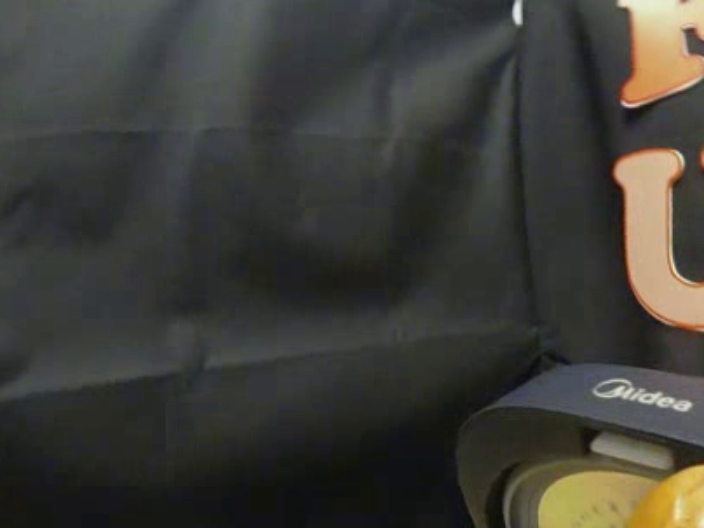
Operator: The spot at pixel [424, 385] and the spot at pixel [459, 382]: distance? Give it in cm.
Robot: 6.9
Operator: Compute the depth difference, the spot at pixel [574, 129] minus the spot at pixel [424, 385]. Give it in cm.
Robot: -14.3
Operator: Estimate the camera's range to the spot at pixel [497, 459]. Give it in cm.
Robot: 18.8
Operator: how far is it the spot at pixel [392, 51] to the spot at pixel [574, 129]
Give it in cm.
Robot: 41.2
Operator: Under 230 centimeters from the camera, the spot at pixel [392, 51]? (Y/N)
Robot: Y.
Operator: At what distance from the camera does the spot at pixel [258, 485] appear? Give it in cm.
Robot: 92.9
